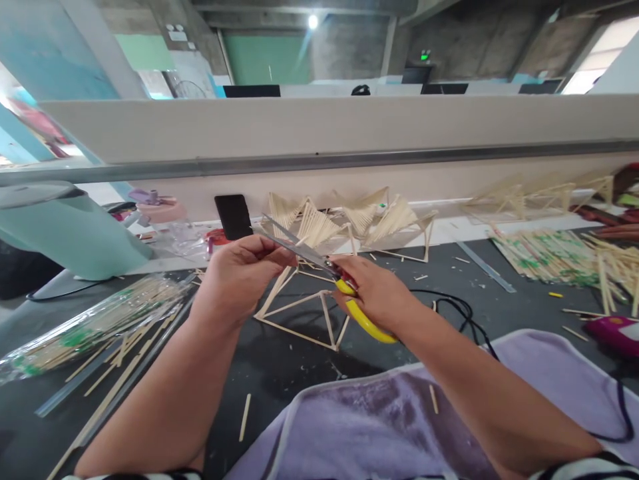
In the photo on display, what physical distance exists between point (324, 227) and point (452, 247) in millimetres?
358

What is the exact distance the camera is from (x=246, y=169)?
506 mm

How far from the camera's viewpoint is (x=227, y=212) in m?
0.577

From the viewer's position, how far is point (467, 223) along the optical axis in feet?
2.198

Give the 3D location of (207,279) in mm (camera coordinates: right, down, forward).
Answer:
(-101, 47, 188)

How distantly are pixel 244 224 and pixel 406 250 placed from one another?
17.82 inches

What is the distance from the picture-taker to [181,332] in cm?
18.2

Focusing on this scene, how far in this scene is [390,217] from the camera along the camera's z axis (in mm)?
528

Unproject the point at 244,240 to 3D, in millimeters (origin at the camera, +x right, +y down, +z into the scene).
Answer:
(-73, 1, 207)

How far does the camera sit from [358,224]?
0.599 metres

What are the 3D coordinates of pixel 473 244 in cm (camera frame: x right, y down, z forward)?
(42.2, 1.4, 58.0)

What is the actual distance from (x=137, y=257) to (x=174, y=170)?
11.43 inches

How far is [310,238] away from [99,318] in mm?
420

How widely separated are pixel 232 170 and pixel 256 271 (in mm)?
407

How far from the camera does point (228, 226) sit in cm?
58.9

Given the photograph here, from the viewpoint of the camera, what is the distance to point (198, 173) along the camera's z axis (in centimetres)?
43.2

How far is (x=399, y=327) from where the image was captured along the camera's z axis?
212 mm

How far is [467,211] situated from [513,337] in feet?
1.767
